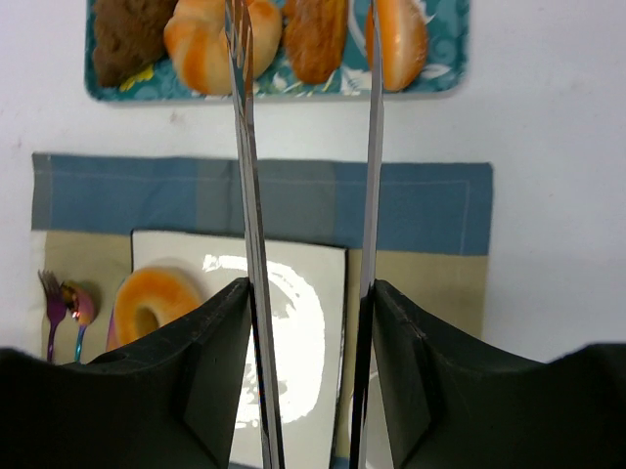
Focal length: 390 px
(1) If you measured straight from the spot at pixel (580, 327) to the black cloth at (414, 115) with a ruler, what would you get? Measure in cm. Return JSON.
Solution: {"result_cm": null}
